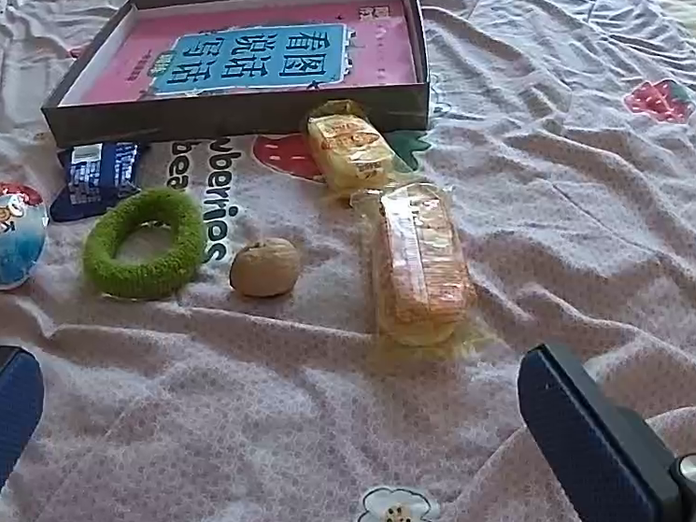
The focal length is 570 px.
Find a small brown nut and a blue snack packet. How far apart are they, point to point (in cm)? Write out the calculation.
Small brown nut: at (266, 270), depth ≈ 27.5 cm
Blue snack packet: at (105, 168), depth ≈ 38.4 cm
Offset in the image plane ≈ 12.7 cm
Depth offset = 38.4 - 27.5 = 10.9 cm
Distance = sqrt(offset in the image plane^2 + depth offset^2) = sqrt(12.7^2 + 10.9^2) = 16.7 cm
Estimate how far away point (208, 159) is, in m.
0.41
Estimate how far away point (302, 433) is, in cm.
22.0
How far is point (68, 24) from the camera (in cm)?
64.4
